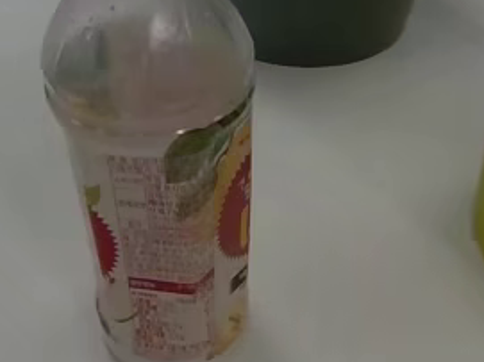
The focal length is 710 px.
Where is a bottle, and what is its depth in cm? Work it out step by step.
Pixel: (149, 84)
Edge pixels: (49, 101), (250, 101)
Span in pixels = 250 - 49 = 201 px
True span ≈ 6.2 cm
Depth = focal length × true span / span in pixels = 710 × 6.2 / 201 = 21.9 cm
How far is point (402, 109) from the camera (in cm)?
45.0
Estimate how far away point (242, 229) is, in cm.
26.9
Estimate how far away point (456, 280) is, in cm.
35.7
